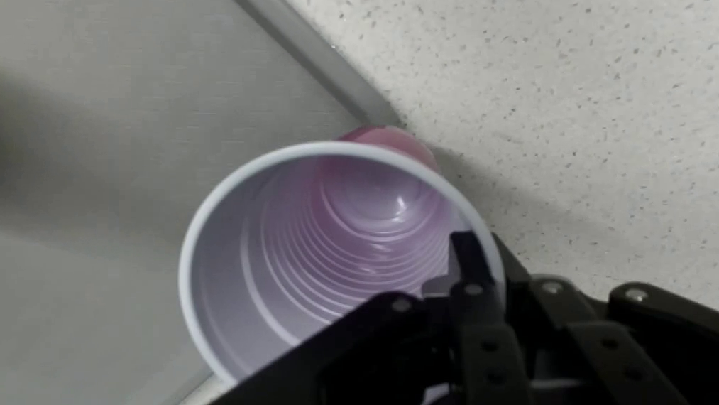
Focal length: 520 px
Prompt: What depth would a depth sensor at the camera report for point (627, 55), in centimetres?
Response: Roughly 26.6 cm.

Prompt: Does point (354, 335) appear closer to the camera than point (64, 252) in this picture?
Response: Yes

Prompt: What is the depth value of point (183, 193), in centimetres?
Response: Roughly 31.2 cm.

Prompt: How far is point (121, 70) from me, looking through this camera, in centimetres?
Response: It's 28.3 cm away.

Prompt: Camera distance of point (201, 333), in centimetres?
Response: Its depth is about 16.3 cm.

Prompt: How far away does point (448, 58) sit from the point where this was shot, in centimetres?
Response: About 27.2 cm from the camera.

